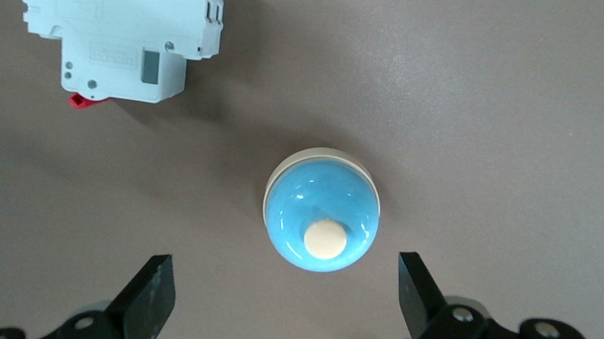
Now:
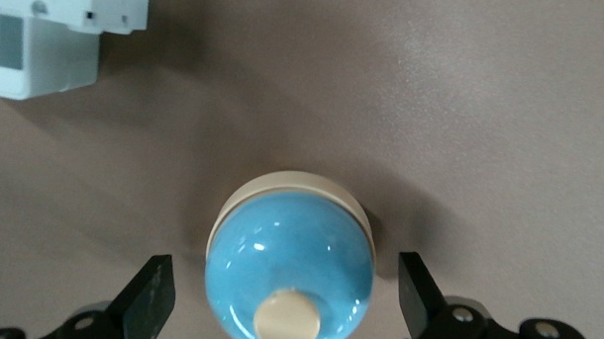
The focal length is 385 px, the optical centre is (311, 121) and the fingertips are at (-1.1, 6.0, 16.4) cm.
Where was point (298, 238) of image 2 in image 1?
[329, 188]
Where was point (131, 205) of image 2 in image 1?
[209, 174]
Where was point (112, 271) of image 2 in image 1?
[195, 220]
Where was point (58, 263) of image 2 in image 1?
[158, 215]
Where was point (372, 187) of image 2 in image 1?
[374, 156]
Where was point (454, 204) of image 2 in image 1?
[432, 167]
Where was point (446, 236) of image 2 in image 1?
[425, 191]
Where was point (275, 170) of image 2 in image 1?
[309, 147]
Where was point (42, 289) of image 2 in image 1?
[146, 233]
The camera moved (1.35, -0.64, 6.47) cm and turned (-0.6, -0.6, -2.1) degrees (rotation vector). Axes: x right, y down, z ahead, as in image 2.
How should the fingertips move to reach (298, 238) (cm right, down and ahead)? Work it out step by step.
In image 1: (329, 188)
Lens distortion: small
Corrected for the turn = (329, 188) rotated by (0.6, 0.6, 2.1) degrees = (331, 185)
Shift in y = 185 - 238 = -53 px
Pixels from centre = 185 - 121 = 64 px
Depth = (focal length * move down - pixels from centre * move ahead) / shift = (385 * (-0.64) - 64 * 6.47) / (-53) = (-246.4 - 414.08) / (-53) = -660.48 / (-53) = 12.5 cm
Right of the camera = (x - centre x) * depth / focal length = (298 - 311) * 12.5 / 385 = -0.4 cm
Down from the camera = (y - centre y) * depth / focal length = (238 - 121) * 12.5 / 385 = 3.8 cm
From the fingertips = (right, down, depth) - fingertips = (-0.4, 3.8, 12.5) - (-1.1, 6.0, 16.4) = (0.7, -2.2, -3.9) cm
If I closed now, would that point be between the fingertips? no
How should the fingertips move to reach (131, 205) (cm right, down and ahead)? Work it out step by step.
In image 1: (209, 174)
Lens distortion: small
Corrected for the turn = (209, 174) rotated by (0.6, 0.6, 2.1) degrees = (212, 166)
Shift in x = 212 - 131 = 81 px
Pixels from centre = 212 - 311 = -99 px
Depth = (focal length * move right - pixels from centre * move ahead) / shift = (385 * 1.35 - (-99) * 6.47) / 81 = (519.75 - (-640.53)) / 81 = 1160.28 / 81 = 14.3 cm
Right of the camera = (x - centre x) * depth / focal length = (131 - 311) * 14.3 / 385 = -6.7 cm
Down from the camera = (y - centre y) * depth / focal length = (205 - 121) * 14.3 / 385 = 3.1 cm
From the fingertips = (right, down, depth) - fingertips = (-6.7, 3.1, 14.3) - (-1.1, 6.0, 16.4) = (-5.6, -2.9, -2.1) cm
If I closed now, would that point be between the fingertips? no
